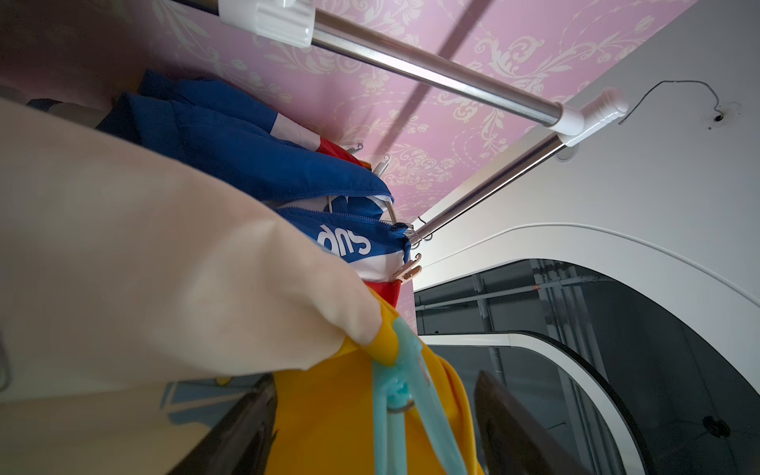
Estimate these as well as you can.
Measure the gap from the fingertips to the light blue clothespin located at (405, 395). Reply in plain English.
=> The distance from the fingertips to the light blue clothespin located at (405, 395) is 1.1 cm.
